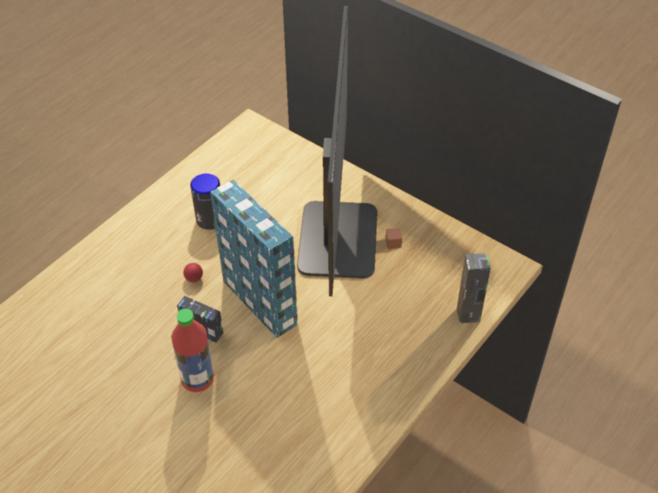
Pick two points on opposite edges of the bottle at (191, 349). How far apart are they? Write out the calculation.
Actual size ≈ 6.4 cm
Edges: (174, 353), (208, 347)
Size in pixels = √((208 - 174)² + (353 - 347)²) = 35 px
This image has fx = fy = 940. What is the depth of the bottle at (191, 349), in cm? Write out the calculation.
Depth = focal length · actual size / size in pixels = 940 · 6.4 / 35 = 171.9 cm
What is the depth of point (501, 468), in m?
2.72
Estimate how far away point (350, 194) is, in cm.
220.4
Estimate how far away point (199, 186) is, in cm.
205.1
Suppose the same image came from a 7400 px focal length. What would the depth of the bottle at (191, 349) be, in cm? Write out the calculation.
Depth = focal length · actual size / size in pixels = 7400 · 6.4 / 35 = 1353.1 cm
